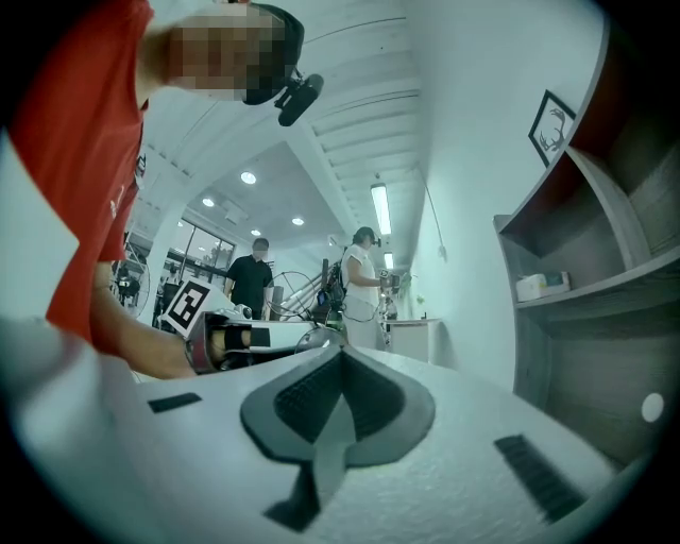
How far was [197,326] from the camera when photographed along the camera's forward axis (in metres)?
0.124

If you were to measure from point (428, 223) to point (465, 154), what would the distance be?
123.6 centimetres

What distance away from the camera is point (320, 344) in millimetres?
158

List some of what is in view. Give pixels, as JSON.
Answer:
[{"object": "small white box", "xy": [537, 286]}]

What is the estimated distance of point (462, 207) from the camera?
821mm

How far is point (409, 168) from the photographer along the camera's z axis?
1834mm

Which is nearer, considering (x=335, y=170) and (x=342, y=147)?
(x=342, y=147)

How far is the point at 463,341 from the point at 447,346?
39.6cm

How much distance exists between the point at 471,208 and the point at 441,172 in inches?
22.35

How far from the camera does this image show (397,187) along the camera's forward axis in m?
2.187

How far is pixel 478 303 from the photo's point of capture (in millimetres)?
710

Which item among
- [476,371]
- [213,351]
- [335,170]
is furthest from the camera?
[335,170]

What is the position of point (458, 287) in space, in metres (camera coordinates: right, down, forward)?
(0.856, 0.144, 1.011)

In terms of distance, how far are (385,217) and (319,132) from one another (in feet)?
4.864

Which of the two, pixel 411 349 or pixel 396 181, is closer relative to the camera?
pixel 411 349

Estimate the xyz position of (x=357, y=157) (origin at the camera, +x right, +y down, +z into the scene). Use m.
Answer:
(0.203, -1.383, 1.769)

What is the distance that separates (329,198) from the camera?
2.239 m

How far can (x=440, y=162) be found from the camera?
3.351 feet
